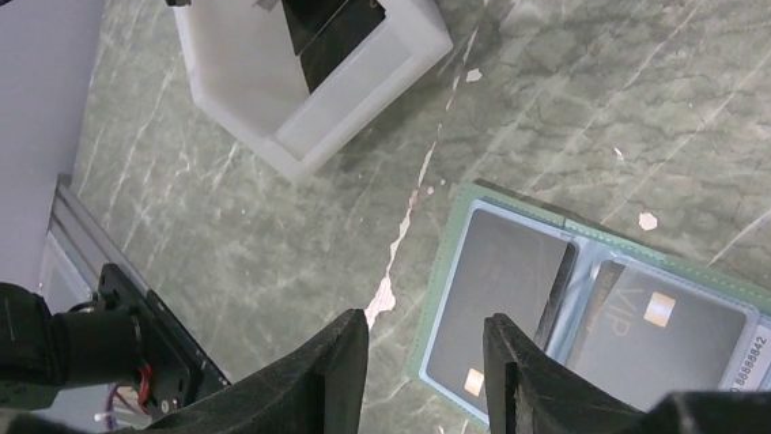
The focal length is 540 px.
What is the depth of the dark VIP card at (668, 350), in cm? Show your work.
Physical size ≈ 5.5 cm
Endpoints: (583, 316), (723, 372)
Apparent size = √((723 - 583)² + (372 - 316)²) = 151 px
Depth = focal length × physical size / apparent size = 540 × 5.5 / 151 = 19.7 cm
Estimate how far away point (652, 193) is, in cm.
20.6
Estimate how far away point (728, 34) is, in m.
0.19
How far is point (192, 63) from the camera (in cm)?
27.4
